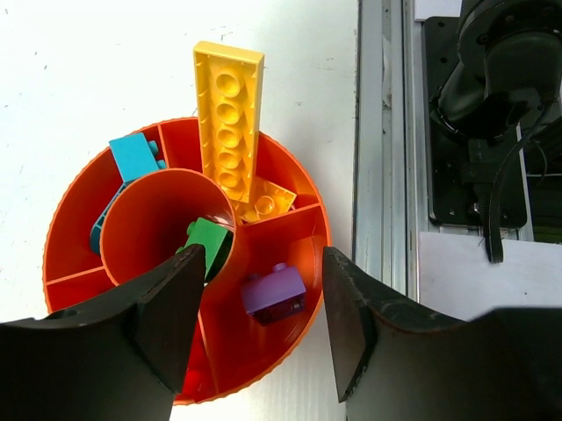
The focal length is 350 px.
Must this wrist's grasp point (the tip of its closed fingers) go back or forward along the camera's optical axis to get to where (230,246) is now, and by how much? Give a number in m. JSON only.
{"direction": "forward", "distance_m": 0.041}

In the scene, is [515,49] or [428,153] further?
[428,153]

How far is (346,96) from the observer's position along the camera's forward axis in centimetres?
30.7

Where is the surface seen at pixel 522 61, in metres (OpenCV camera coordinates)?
(0.131, -0.080, 0.180)

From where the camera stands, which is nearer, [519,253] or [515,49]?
[515,49]

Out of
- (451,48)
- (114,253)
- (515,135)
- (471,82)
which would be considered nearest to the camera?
(114,253)

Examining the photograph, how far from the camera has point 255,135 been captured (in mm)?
183

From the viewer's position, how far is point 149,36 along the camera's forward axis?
0.335m

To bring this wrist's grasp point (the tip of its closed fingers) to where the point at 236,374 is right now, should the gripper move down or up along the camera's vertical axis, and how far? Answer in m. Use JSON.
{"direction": "down", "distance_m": 0.063}

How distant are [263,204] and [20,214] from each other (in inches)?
8.65

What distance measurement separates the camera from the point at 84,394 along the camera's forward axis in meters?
0.062

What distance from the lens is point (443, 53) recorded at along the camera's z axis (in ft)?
1.013

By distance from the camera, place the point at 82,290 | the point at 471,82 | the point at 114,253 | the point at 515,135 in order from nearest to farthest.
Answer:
the point at 114,253
the point at 82,290
the point at 471,82
the point at 515,135

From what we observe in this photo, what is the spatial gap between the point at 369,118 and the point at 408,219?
10.0cm

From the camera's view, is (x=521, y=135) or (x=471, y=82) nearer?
(x=471, y=82)

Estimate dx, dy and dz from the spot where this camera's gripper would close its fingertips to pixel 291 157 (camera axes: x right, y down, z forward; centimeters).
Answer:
(1.5, -4.8, 4.0)

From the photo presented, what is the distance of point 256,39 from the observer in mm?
328

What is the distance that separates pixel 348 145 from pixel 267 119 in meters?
0.074

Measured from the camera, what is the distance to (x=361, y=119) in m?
0.309

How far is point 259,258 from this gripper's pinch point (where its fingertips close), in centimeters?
5.3

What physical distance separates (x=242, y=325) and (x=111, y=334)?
0.130 m

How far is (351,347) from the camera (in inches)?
3.57

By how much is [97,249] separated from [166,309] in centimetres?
12.0

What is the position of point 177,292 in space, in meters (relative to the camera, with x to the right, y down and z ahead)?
(-0.031, 0.025, 0.111)

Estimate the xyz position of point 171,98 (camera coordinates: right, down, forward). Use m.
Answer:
(-0.094, -0.105, 0.313)

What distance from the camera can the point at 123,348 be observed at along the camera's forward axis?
0.073 m

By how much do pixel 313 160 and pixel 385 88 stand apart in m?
0.110
